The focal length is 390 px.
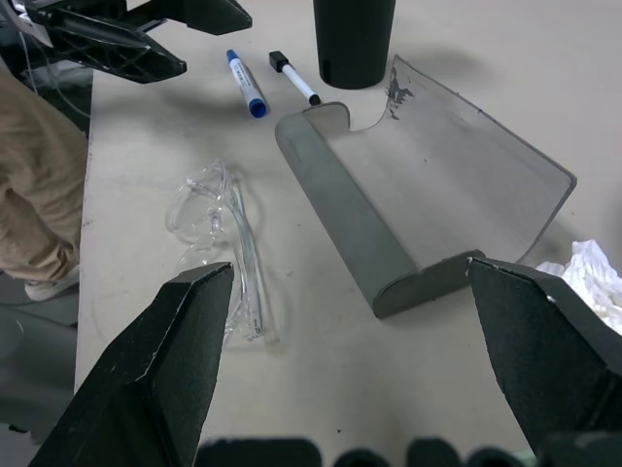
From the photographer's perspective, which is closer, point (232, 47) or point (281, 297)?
point (281, 297)

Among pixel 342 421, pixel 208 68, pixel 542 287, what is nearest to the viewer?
pixel 542 287

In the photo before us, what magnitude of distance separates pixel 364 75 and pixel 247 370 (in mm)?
235

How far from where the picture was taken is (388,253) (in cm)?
16.8

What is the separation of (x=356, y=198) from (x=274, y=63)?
0.197 meters

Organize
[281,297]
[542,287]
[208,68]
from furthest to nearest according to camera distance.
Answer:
[208,68] → [281,297] → [542,287]

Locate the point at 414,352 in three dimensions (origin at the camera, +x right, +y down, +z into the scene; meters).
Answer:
(0.047, 0.052, 0.165)

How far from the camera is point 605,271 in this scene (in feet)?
0.566

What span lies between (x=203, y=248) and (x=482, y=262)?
155mm

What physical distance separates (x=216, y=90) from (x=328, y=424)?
0.917ft

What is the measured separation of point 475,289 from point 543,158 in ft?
0.309

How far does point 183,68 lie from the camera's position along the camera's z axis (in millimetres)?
178

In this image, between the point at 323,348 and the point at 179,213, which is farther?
the point at 179,213

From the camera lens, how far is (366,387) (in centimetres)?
15.8

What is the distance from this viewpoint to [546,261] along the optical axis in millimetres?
190

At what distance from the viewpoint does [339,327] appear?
0.581ft

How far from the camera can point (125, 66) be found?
0.180 meters

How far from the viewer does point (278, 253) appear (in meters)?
0.208

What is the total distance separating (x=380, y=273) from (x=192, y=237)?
112 millimetres

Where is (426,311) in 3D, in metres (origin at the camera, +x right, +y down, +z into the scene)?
(0.056, 0.037, 0.178)

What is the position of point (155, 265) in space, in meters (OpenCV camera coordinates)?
(-0.082, 0.018, 0.209)

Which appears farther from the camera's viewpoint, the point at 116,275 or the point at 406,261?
the point at 116,275

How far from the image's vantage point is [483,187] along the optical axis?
0.199 metres
